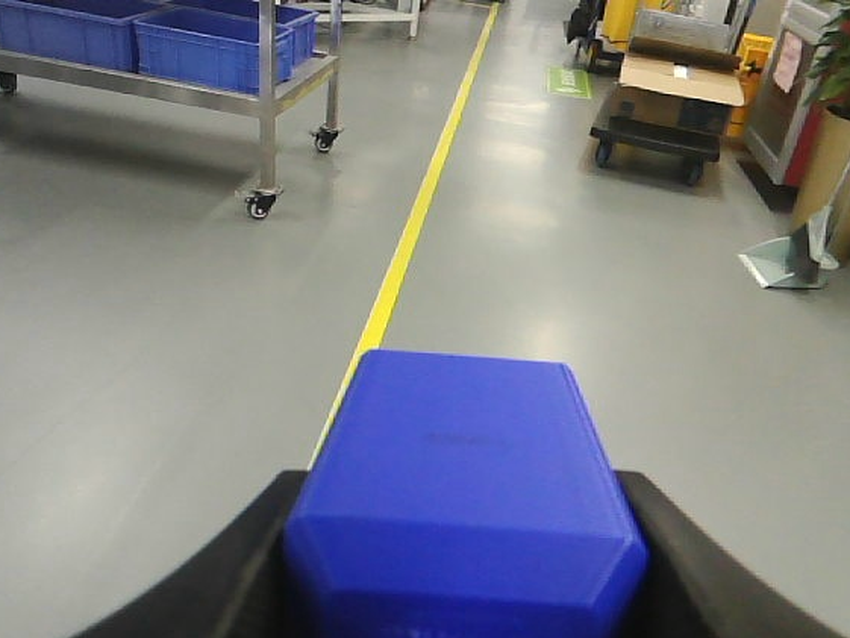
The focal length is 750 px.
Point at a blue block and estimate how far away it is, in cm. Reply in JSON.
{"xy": [462, 541], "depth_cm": 9.1}
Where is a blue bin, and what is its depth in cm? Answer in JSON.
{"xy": [187, 44], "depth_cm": 236.0}
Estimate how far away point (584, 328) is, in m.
2.23
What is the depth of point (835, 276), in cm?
282.9
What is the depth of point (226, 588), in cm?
8.1
